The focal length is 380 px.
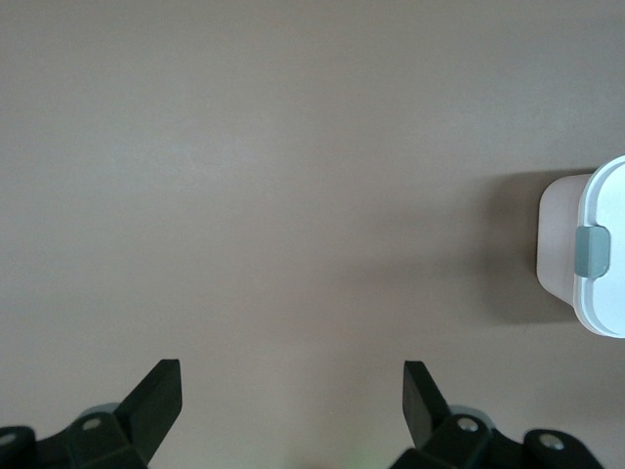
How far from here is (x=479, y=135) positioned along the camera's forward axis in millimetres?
597

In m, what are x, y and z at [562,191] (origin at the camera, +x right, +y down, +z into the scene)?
(0.359, -0.068, 0.548)

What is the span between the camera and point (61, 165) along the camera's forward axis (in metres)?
0.59

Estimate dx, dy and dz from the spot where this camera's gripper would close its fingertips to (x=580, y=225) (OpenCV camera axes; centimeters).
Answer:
(34.7, -7.9, 31.3)

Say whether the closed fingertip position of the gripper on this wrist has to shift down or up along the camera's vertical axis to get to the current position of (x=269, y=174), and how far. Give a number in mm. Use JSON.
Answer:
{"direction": "up", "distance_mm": 164}

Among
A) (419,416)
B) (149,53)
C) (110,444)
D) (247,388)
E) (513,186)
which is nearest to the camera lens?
(110,444)

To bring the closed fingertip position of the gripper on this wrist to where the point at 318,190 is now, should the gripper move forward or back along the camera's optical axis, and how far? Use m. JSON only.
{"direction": "forward", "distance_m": 0.442}

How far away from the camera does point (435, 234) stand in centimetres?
62.1

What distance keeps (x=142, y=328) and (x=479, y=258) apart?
58.0cm

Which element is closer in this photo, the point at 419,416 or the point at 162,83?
the point at 419,416

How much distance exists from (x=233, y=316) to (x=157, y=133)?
1.041ft

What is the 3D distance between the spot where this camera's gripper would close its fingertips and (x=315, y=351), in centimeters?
50.2

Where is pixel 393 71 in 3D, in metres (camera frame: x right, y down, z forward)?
(0.119, -0.257, 0.580)

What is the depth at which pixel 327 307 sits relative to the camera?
0.64 m

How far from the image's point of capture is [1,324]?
0.63 meters

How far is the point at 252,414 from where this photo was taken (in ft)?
2.18

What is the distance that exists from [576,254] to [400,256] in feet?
0.79

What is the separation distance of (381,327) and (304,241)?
0.20 m

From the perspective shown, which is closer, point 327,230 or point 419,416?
point 419,416

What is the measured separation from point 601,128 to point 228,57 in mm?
598

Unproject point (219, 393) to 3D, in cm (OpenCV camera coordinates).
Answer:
(-16.8, 26.9, 65.7)

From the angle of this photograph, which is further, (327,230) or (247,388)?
(247,388)

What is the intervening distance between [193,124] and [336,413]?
21.38 inches

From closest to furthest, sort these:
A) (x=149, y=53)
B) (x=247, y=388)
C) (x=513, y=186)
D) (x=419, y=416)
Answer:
(x=419, y=416) → (x=149, y=53) → (x=513, y=186) → (x=247, y=388)

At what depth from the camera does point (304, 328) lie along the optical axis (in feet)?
2.10

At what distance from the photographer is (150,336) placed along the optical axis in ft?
2.10

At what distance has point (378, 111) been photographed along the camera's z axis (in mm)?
589
